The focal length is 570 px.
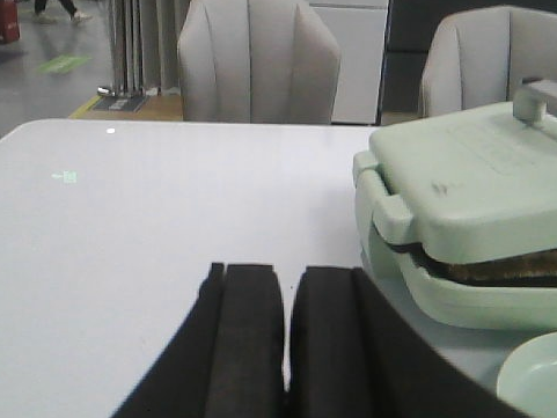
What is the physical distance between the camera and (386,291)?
1.540 feet

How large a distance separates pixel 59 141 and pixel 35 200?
0.205 meters

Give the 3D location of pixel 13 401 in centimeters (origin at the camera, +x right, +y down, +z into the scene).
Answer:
(-16.0, 11.5, 35.7)

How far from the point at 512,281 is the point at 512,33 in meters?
1.163

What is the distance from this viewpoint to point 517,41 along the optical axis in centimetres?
135.4

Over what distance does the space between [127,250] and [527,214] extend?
340 millimetres

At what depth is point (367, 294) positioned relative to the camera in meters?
0.102

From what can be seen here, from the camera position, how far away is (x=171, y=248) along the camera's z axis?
533 mm

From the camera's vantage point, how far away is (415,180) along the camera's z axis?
438 millimetres

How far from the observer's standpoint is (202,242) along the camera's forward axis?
0.544m

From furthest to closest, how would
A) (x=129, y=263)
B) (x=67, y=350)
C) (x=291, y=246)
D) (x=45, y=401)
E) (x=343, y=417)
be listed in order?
(x=291, y=246)
(x=129, y=263)
(x=67, y=350)
(x=45, y=401)
(x=343, y=417)

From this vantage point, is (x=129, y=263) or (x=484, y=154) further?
(x=129, y=263)

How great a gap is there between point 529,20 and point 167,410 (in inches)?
58.96

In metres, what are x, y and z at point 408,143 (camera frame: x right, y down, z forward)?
(0.120, -0.061, 0.520)

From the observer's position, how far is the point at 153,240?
54.6 centimetres

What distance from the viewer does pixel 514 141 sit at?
462 mm

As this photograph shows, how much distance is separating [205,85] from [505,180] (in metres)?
1.326

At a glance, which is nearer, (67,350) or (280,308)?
(280,308)

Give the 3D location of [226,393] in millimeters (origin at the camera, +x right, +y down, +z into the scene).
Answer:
(-7, 25, 79)

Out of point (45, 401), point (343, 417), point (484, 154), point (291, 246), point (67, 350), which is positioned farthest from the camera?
point (291, 246)

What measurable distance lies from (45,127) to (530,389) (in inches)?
29.08

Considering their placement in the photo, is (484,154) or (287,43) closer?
(484,154)

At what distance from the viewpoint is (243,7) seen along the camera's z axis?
168.9 centimetres
